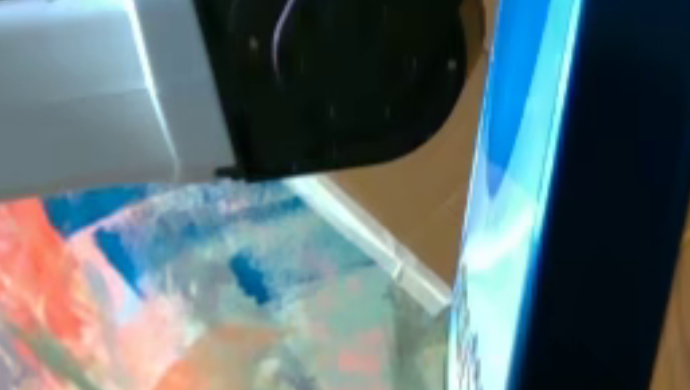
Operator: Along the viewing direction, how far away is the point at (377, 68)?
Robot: About 21.0 centimetres from the camera.
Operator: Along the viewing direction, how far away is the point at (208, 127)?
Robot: About 22.5 centimetres from the camera.
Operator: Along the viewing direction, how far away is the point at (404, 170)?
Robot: About 85.2 centimetres from the camera.
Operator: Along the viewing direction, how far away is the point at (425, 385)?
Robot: About 95.1 centimetres from the camera.
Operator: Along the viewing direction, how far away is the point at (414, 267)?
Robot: About 89.3 centimetres from the camera.
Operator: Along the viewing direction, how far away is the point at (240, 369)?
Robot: About 102.8 centimetres from the camera.
